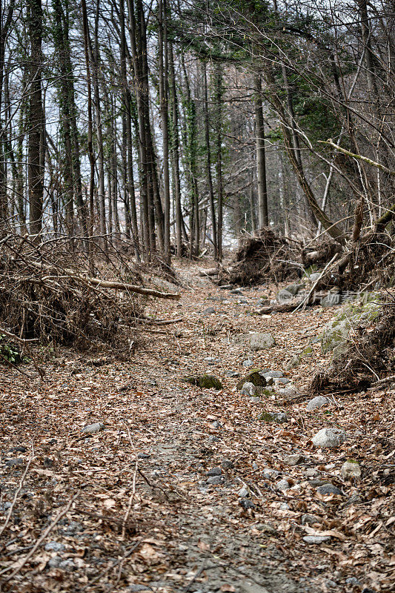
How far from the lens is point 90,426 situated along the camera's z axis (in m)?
4.10

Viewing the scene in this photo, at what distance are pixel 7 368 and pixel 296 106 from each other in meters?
12.0

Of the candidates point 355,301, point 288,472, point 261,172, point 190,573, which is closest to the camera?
point 190,573

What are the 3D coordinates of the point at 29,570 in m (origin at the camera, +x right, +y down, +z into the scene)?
(-0.72, 1.17, 1.98)

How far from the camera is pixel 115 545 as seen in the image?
231cm

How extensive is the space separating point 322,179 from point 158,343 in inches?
489

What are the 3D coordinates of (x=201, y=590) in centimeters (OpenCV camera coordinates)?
(2, 131, 206)

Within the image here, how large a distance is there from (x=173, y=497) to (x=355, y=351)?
286 cm

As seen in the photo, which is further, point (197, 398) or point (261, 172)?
point (261, 172)

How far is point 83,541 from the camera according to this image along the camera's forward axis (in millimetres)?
2291

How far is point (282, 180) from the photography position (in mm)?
26266

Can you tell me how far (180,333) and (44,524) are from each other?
18.8 feet

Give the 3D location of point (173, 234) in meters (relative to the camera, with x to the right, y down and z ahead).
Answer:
(-1.34, -3.39, 25.23)

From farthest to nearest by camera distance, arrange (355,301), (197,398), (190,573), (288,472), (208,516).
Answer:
(355,301), (197,398), (288,472), (208,516), (190,573)

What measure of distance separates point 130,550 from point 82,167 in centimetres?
1722

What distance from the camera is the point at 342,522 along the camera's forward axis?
2.82 meters

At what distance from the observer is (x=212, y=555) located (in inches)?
93.6

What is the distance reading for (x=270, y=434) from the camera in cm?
425

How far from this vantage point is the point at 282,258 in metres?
12.5

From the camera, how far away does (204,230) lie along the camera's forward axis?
2712cm

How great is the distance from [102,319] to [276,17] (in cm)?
946

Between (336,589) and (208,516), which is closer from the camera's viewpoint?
(336,589)
